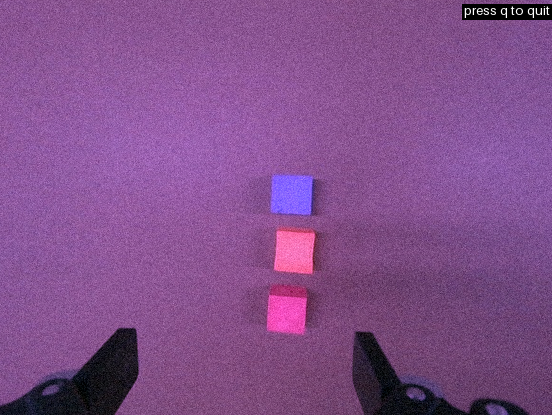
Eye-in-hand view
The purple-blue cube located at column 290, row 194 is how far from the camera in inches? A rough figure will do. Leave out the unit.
22

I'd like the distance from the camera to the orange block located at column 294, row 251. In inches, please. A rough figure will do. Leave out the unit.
22

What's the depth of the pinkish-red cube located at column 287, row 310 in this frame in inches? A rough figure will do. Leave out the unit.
23

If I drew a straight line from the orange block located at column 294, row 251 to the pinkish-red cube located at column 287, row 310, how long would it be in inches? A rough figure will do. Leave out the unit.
4

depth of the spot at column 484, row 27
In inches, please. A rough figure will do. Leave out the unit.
23

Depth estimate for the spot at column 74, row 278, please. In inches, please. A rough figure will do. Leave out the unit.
26

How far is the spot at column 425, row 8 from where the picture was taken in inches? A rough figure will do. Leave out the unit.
23

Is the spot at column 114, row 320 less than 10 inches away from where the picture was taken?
no

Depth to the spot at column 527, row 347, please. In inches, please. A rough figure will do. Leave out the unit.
24

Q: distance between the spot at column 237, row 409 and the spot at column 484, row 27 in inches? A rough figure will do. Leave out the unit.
30

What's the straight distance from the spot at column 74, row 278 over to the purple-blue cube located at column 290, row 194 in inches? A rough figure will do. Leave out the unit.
17

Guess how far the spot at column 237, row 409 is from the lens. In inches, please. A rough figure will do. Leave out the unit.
26

